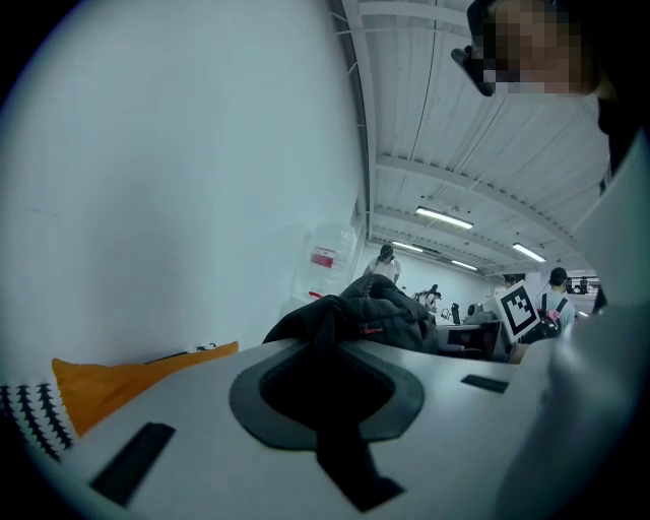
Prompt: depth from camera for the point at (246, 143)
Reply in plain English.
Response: The picture puts the point at (246, 143) at a depth of 1.4 ft.

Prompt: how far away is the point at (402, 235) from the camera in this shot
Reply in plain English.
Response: Seen from the camera, the point at (402, 235) lies at a depth of 15.3 ft.

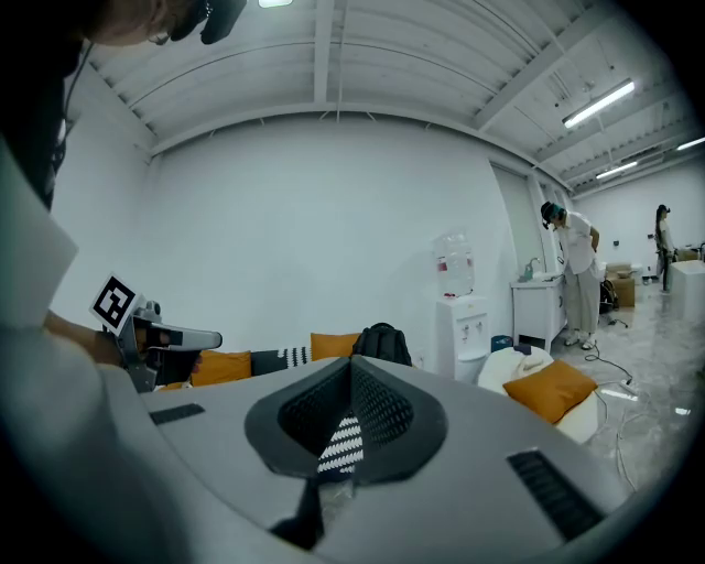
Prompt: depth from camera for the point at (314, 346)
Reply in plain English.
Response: The picture puts the point at (314, 346) at a depth of 3.5 ft.

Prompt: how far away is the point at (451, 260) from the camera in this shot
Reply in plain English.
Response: Seen from the camera, the point at (451, 260) lies at a depth of 3.4 ft.

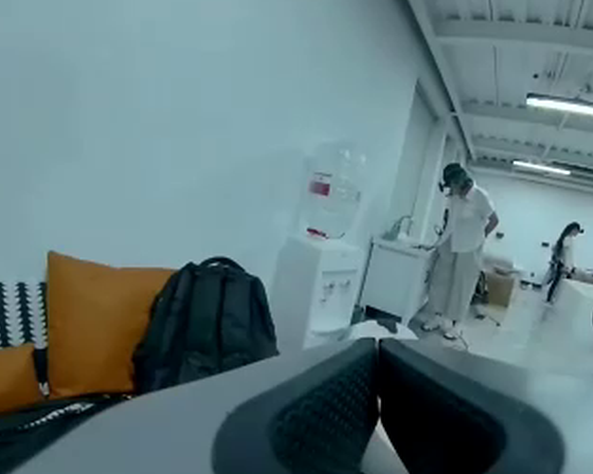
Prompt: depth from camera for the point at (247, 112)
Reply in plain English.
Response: The picture puts the point at (247, 112) at a depth of 3.8 ft.

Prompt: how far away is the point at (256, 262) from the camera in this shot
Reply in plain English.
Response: Seen from the camera, the point at (256, 262) lies at a depth of 4.7 ft.

